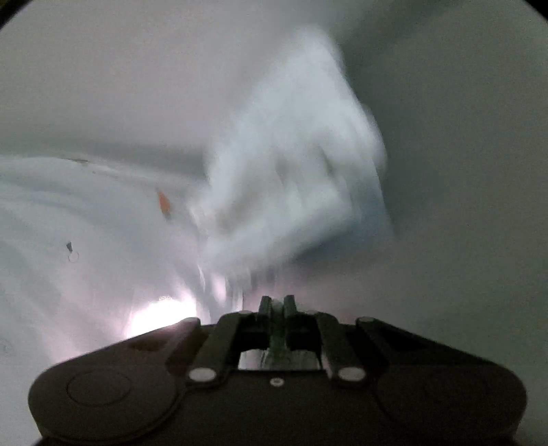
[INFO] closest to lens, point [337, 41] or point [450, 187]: Point [450, 187].
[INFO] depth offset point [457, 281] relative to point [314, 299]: -0.18 m.
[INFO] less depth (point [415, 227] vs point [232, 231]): Point [415, 227].
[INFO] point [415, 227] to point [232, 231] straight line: 0.24 m.
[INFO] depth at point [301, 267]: 0.29 m.
